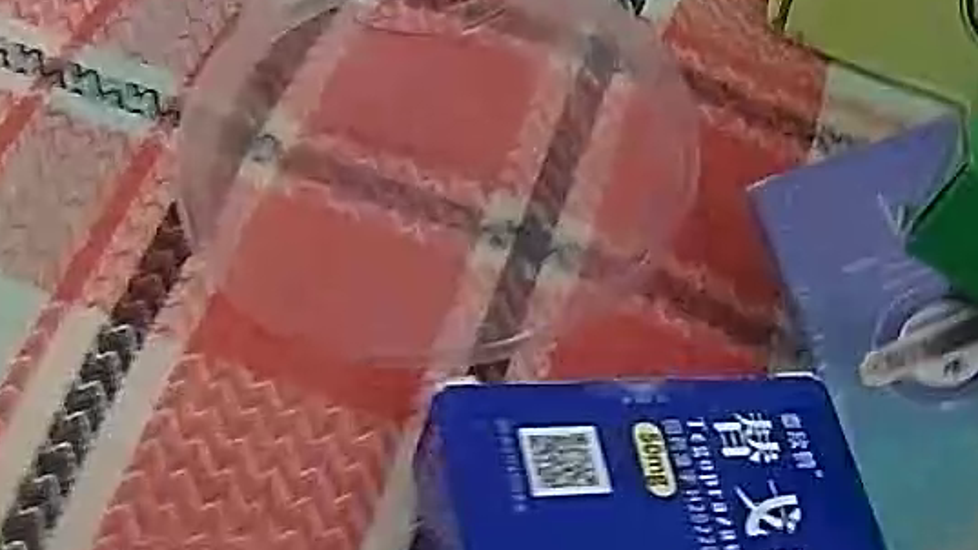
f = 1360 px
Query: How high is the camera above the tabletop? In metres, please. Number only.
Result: 0.155
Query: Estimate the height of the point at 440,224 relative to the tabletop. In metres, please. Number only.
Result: 0.000
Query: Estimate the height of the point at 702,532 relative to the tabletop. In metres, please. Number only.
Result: 0.024
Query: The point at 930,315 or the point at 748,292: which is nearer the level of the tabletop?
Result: point at 748,292
